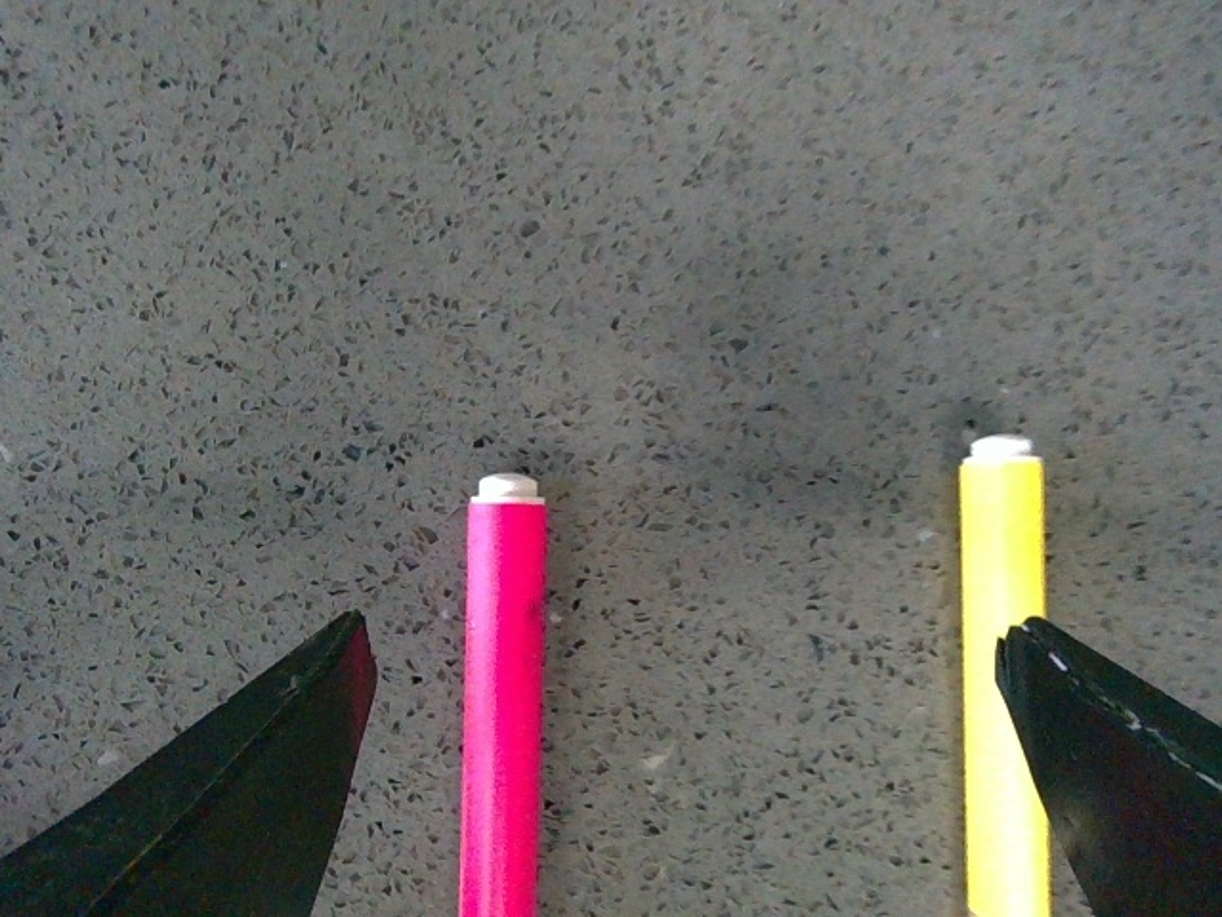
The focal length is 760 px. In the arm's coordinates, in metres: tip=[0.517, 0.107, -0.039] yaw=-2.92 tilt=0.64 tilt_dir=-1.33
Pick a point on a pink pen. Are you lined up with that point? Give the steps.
Pink pen: pixel (506, 516)
Spot straight below the gripper: (652, 610)
Offset right in the picture ≈ -0.028 m
Offset up in the picture ≈ 0.018 m
Picture right, in the arm's axes = (cos(yaw), sin(yaw)) = (cos(-2.92), sin(-2.92)) = (-0.976, -0.220)
Picture up, in the arm's axes = (-sin(yaw), cos(yaw)) = (0.220, -0.976)
Move = offset right × picture right + offset up × picture up = -0.028 × (-0.976, -0.220) + 0.018 × (0.220, -0.976) = (0.031, -0.011) m
Goal = tip + move = (0.517, 0.107) + (0.031, -0.011) = (0.548, 0.096) m
Length of the move = √(0.031² + (-0.011)²) = 0.033 m
Lined up (within 0.02 m)? 0.033 ≥ 0.02, so no
